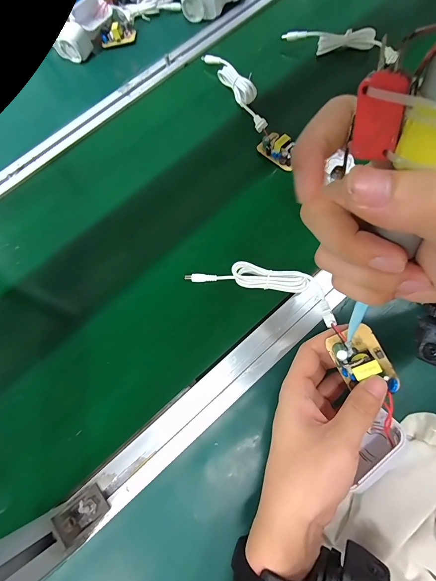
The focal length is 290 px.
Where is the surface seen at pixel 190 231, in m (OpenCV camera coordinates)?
(-0.051, -0.112, 0.544)

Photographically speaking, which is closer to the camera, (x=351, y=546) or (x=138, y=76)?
(x=351, y=546)

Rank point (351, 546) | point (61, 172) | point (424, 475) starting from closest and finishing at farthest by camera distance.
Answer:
point (351, 546)
point (424, 475)
point (61, 172)

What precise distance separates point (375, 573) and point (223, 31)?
27.36 inches

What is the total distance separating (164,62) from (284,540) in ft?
2.106

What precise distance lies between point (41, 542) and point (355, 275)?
310 mm

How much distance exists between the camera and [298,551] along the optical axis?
0.603ft

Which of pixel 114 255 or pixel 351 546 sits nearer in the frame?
pixel 351 546

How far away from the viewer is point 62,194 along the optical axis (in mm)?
482

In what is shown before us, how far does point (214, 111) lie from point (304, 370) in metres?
0.436

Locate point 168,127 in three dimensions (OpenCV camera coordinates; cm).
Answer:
(-8.4, -27.4, 48.5)

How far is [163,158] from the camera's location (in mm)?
506

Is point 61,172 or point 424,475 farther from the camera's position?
point 61,172

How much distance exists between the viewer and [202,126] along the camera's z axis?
47.8cm

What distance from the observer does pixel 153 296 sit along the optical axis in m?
0.533

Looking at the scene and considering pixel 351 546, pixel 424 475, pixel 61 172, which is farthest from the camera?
pixel 61 172

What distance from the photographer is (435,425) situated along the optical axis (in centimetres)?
24.4

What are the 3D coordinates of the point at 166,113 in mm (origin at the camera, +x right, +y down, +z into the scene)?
(-86, -293, 477)

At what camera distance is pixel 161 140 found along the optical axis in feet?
1.620

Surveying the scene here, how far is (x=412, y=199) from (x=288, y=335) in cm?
24.0

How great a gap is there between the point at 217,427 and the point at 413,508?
0.550ft

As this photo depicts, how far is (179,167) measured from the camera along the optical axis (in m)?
0.509

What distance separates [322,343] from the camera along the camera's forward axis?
0.244m
